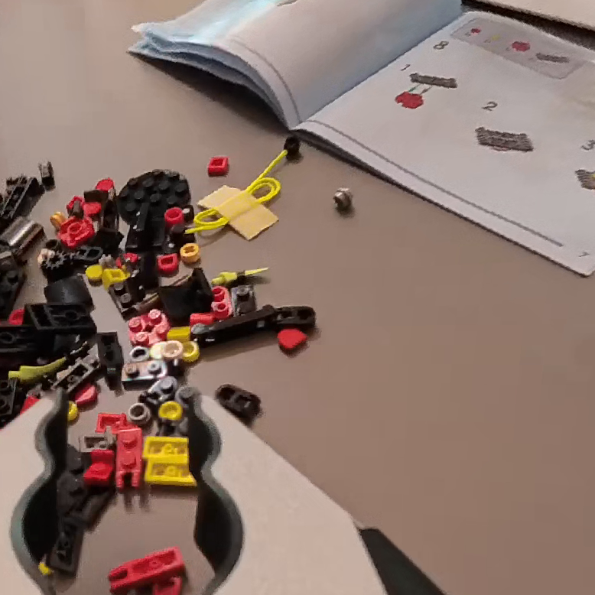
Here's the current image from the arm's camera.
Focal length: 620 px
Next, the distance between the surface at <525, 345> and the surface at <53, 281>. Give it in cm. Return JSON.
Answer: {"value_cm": 17.1}
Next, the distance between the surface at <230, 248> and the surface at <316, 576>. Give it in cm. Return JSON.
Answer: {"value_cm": 18.7}
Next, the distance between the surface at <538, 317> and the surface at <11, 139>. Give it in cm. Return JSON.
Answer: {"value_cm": 26.1}
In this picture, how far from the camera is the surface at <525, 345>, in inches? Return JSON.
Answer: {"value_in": 8.6}
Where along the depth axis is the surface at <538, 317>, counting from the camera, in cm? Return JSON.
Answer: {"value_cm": 22.5}
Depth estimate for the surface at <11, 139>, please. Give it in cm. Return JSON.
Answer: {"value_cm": 32.5}
